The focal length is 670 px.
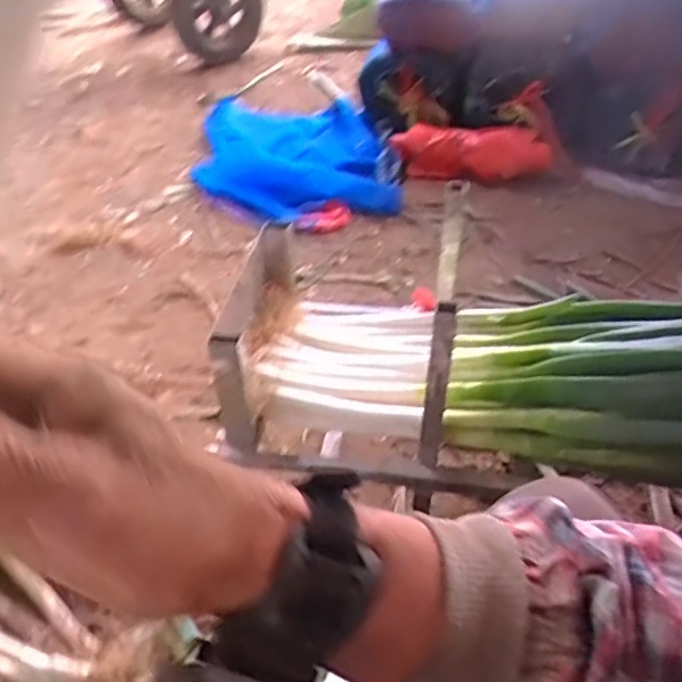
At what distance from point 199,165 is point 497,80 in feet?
2.373

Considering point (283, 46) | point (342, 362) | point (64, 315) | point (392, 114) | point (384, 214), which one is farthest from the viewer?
point (283, 46)

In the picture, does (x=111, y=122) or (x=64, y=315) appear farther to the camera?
(x=111, y=122)

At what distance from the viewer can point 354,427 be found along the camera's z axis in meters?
0.845

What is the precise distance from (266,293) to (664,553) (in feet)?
2.430

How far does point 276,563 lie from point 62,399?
8.6cm

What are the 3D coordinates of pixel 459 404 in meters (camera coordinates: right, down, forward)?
(0.139, 0.075, 0.795)

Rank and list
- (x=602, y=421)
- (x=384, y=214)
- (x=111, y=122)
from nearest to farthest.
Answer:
(x=602, y=421) → (x=384, y=214) → (x=111, y=122)

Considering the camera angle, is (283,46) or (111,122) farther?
(283,46)

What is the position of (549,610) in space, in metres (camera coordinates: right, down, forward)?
(0.075, 0.097, 0.241)

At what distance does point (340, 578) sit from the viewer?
226 mm

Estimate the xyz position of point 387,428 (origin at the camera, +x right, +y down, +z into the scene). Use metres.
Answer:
(0.056, 0.105, 0.812)

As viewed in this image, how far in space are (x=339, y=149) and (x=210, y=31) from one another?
30.12 inches

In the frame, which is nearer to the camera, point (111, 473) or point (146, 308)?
point (111, 473)

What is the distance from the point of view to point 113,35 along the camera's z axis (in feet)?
7.489

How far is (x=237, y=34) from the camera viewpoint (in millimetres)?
2075

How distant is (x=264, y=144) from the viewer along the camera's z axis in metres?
1.656

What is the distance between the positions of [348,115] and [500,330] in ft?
3.108

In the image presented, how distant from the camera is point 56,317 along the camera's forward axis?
4.230 feet

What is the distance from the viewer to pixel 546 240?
126.2 centimetres

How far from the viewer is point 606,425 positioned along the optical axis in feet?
2.398

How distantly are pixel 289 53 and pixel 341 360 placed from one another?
1.478 metres

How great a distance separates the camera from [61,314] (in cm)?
129.6
